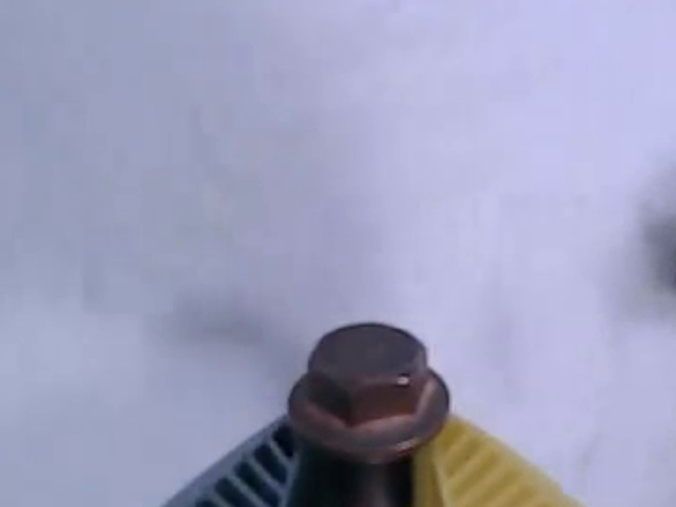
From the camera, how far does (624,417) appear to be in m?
0.145

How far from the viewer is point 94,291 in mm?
141

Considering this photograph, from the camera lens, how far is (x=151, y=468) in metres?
0.146

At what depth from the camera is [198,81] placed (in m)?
0.136

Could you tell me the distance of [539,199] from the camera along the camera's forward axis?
13.9 centimetres

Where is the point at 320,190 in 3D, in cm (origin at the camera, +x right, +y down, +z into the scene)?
(-0.3, -1.0, 13.9)

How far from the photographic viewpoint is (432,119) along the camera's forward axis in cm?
13.7

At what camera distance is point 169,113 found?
0.137 meters

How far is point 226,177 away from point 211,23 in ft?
0.077

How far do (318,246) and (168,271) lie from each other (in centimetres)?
2.5

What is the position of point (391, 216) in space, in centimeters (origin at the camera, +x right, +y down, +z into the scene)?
(0.9, -0.6, 14.0)

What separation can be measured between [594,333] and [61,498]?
0.095 metres

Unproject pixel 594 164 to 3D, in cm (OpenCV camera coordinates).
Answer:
(4.3, -1.5, 13.8)

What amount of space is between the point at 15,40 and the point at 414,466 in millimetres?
86

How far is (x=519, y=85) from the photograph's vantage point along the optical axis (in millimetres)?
136

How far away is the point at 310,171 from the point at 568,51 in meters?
0.046

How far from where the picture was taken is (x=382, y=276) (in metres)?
0.141
